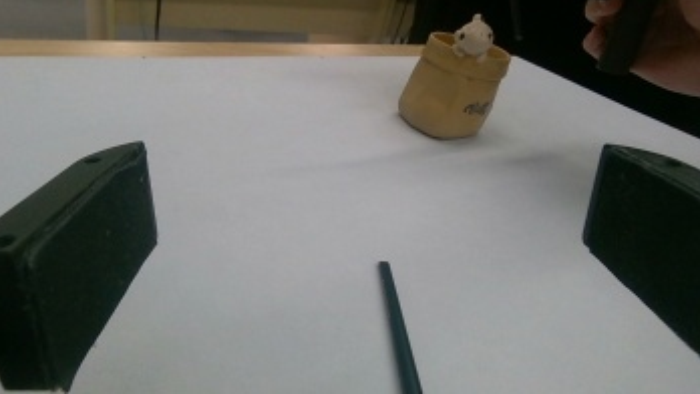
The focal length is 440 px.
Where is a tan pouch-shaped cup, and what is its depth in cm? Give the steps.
Pixel: (453, 85)
Opposite edges: (413, 70), (492, 103)
Apparent span = sqrt((492 - 413)**2 + (103 - 70)**2) = 86 px
Physical span ~ 7.4 cm
Distance from the camera = focal length * physical span / apparent span = 440 * 7.4 / 86 = 37.9 cm
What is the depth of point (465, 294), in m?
0.228
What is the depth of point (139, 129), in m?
0.296
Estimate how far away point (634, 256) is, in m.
0.086
